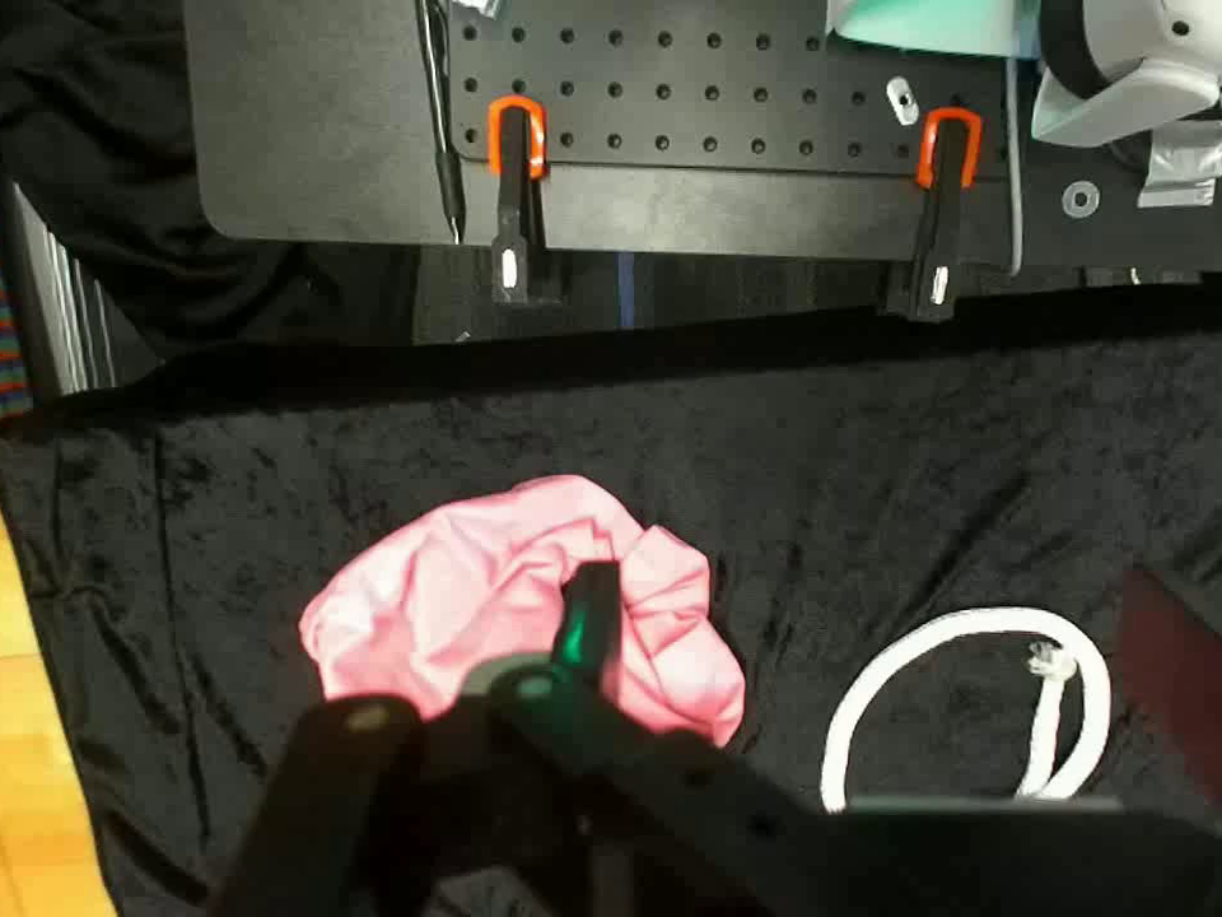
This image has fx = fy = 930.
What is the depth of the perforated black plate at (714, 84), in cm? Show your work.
Physical span ≈ 28.7 cm
Edge pixels: (452, 76), (1002, 91)
Apparent span = sqrt((1002 - 452)^2 + (91 - 76)^2) = 550 px
Depth = focal length * physical span / apparent span = 930 * 28.7 / 550 = 48.5 cm
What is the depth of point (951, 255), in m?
0.483
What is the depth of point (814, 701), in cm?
57.6
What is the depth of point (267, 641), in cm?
58.9
